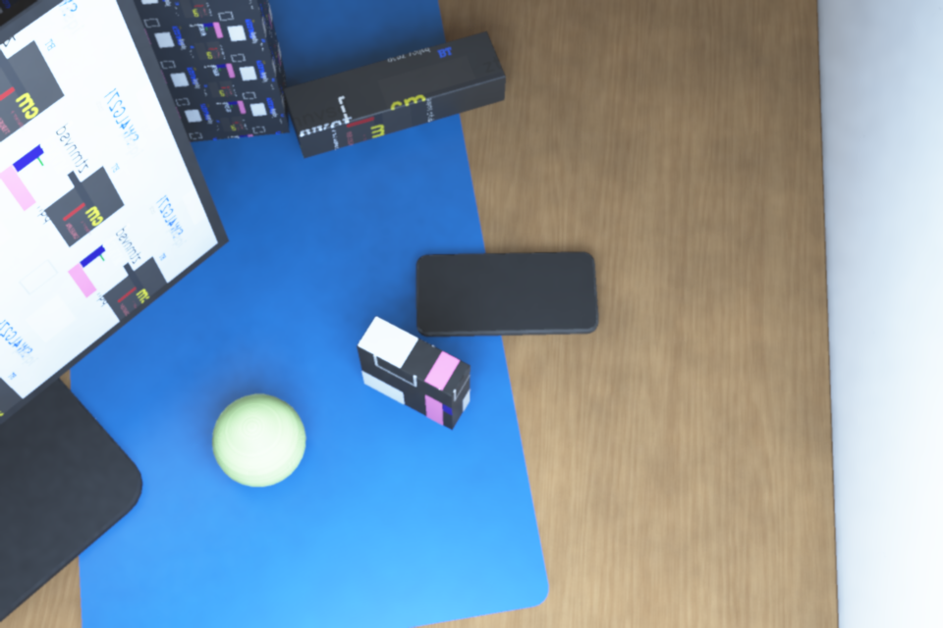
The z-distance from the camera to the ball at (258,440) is 856 millimetres.
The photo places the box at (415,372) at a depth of 858 millimetres.
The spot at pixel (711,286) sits 976 millimetres from the camera.
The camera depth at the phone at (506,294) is 961 millimetres.
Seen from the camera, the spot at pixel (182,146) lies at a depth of 761 millimetres.
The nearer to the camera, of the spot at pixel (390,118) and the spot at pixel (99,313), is the spot at pixel (99,313).
